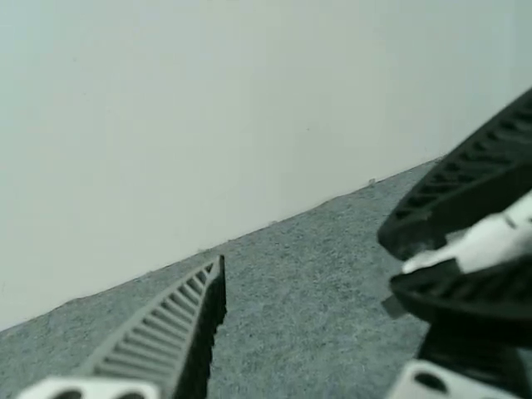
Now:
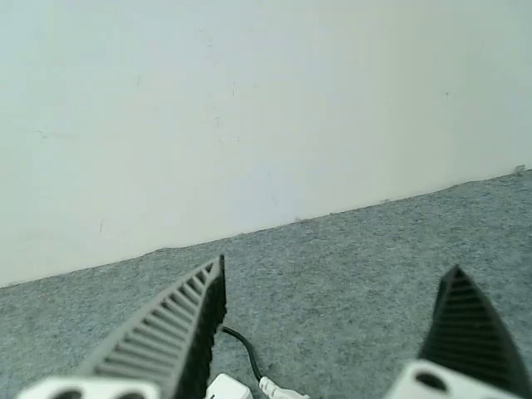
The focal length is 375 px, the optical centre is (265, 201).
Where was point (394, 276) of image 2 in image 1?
[283, 289]
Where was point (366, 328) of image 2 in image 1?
[264, 338]
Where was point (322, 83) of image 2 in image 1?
[205, 132]
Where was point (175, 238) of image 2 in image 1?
[83, 288]
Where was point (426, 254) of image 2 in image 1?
[306, 266]
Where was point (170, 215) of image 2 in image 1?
[75, 267]
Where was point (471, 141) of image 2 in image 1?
[332, 166]
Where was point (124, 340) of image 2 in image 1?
on the gripper
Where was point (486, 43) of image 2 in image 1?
[330, 90]
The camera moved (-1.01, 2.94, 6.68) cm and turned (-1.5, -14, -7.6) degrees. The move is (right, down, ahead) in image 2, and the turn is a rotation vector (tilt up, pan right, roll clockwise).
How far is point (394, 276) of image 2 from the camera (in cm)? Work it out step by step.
In image 1: (283, 289)
Lens distortion: small
Corrected for the turn = (283, 289) rotated by (1.5, 14, 7.6) degrees = (365, 290)
Parallax in x = 365 - 394 = -29 px
Pixels from centre = 365 - 265 = 100 px
Depth = (focal length * move right - pixels from centre * move ahead) / parallax = (375 * (-1.01) - 100 * 6.68) / (-29) = (-378.75 - 668) / (-29) = -1046.75 / (-29) = 36.1 cm
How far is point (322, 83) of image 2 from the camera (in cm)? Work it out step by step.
In image 1: (205, 132)
Lens distortion: small
Corrected for the turn = (205, 132) rotated by (1.5, 14, 7.6) degrees = (307, 121)
Parallax in y = 121 - 83 = 38 px
Pixels from centre = 121 - 201 = -80 px
Depth = (focal length * move down - pixels from centre * move ahead) / parallax = (375 * 2.94 - (-80) * 6.68) / 38 = (1102.5 - (-534.4)) / 38 = 1636.9 / 38 = 43.1 cm
